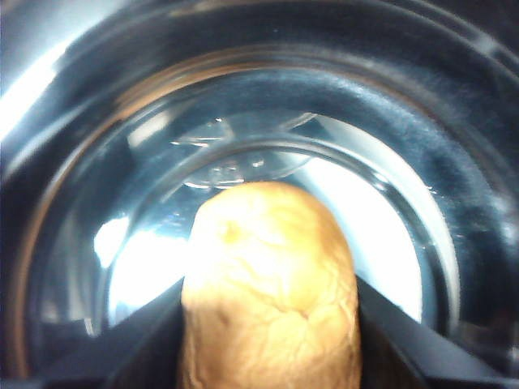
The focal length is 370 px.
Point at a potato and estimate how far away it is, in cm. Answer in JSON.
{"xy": [271, 301], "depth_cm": 8.5}
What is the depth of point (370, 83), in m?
0.132
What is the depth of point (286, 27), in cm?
12.2
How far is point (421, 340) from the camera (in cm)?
8.0
